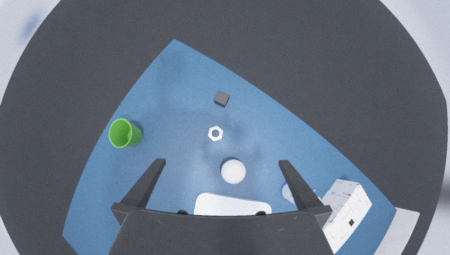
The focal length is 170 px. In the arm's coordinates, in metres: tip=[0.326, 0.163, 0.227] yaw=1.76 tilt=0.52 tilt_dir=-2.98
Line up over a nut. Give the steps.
Nut: at (212, 130)
Spot straight below the gripper: (220, 155)
Gap right in the picture ~ -0.020 m
Gap up in the picture ~ 0.061 m
Picture right, in the arm's axes = (cos(yaw), sin(yaw)) = (cos(1.76), sin(1.76)) = (-0.188, 0.982)
Picture up, in the arm's axes = (-sin(yaw), cos(yaw)) = (-0.982, -0.188)
Move = gap right * picture right + gap up * picture up = -0.020 * (-0.188, 0.982) + 0.061 * (-0.982, -0.188) = (-0.056, -0.031) m
New position = tip + move = (0.326, 0.163) + (-0.056, -0.031) = (0.270, 0.132) m
Length of the move = sqrt((-0.056)**2 + (-0.031)**2) = 0.064 m
Already lined up (within 0.02 m)? 0.064 >= 0.02, so no
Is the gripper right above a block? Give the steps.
Block: at (222, 99)
Spot straight below the gripper: (220, 155)
Gap right in the picture ~ 0.002 m
Gap up in the picture ~ 0.137 m
Picture right, in the arm's axes = (cos(yaw), sin(yaw)) = (cos(1.76), sin(1.76)) = (-0.188, 0.982)
Picture up, in the arm's axes = (-sin(yaw), cos(yaw)) = (-0.982, -0.188)
Move = gap right * picture right + gap up * picture up = 0.002 * (-0.188, 0.982) + 0.137 * (-0.982, -0.188) = (-0.135, -0.024) m
New position = tip + move = (0.326, 0.163) + (-0.135, -0.024) = (0.191, 0.139) m
Length of the move = sqrt((-0.135)**2 + (-0.024)**2) = 0.137 m
Lined up (within 0.02 m)? 0.137 >= 0.02, so no
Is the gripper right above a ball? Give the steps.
Ball: at (233, 171)
Spot straight below the gripper: (220, 155)
Gap right in the picture ~ 0.028 m
Gap up in the picture ~ -0.035 m
Picture right, in the arm's axes = (cos(yaw), sin(yaw)) = (cos(1.76), sin(1.76)) = (-0.188, 0.982)
Picture up, in the arm's axes = (-sin(yaw), cos(yaw)) = (-0.982, -0.188)
Move = gap right * picture right + gap up * picture up = 0.028 * (-0.188, 0.982) + (-0.035) * (-0.982, -0.188) = (0.029, 0.034) m
New position = tip + move = (0.326, 0.163) + (0.029, 0.034) = (0.355, 0.197) m
Length of the move = sqrt(0.029**2 + 0.034**2) = 0.045 m
Lined up (within 0.02 m)? 0.045 >= 0.02, so no
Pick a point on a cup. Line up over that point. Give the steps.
Cup: at (123, 134)
Spot straight below the gripper: (220, 155)
Gap right in the picture ~ -0.262 m
Gap up in the picture ~ 0.045 m
Picture right, in the arm's axes = (cos(yaw), sin(yaw)) = (cos(1.76), sin(1.76)) = (-0.188, 0.982)
Picture up, in the arm's axes = (-sin(yaw), cos(yaw)) = (-0.982, -0.188)
Move = gap right * picture right + gap up * picture up = -0.262 * (-0.188, 0.982) + 0.045 * (-0.982, -0.188) = (0.005, -0.266) m
New position = tip + move = (0.326, 0.163) + (0.005, -0.266) = (0.331, -0.103) m
Length of the move = sqrt(0.005**2 + (-0.266)**2) = 0.266 m
Already lined up (within 0.02 m)? 0.266 >= 0.02, so no
